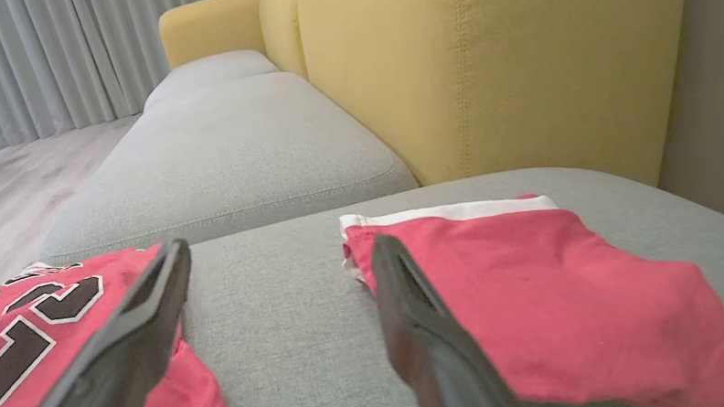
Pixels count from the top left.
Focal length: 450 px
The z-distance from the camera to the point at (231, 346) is 271 mm.
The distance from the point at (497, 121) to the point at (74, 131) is 3485 mm.
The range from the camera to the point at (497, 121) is 593 mm.
